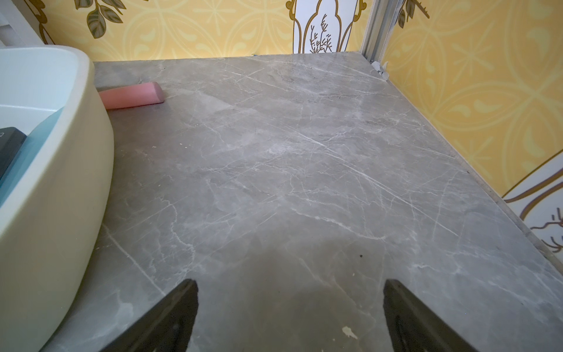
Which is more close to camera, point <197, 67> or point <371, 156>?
point <371, 156>
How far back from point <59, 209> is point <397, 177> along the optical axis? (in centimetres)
10.6
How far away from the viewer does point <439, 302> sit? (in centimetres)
14.6
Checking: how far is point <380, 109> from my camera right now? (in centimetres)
29.7
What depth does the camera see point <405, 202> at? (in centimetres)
19.9
